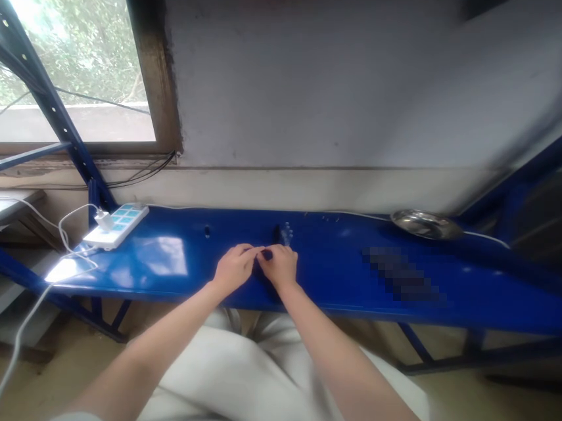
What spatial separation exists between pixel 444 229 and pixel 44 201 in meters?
1.341

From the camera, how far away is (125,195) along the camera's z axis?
595 mm

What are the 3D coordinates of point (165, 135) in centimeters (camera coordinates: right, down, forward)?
(-30.3, -27.8, 51.0)

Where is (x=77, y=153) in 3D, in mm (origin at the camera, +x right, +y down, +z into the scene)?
(-557, -223, 441)

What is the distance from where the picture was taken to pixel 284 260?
440 millimetres

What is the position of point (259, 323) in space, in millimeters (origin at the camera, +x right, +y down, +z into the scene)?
(-50, 382, 523)

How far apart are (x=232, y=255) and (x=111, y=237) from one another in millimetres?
337

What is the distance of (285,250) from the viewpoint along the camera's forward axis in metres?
0.469

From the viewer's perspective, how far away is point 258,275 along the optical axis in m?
0.439

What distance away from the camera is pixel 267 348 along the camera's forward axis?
41.2cm

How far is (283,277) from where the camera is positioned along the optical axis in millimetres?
422

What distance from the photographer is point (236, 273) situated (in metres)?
0.385

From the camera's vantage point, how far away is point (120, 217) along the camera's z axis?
1.641 feet

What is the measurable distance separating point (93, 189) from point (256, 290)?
0.620m

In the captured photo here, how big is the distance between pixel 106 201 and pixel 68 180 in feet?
0.505

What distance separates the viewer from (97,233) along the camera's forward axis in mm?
423
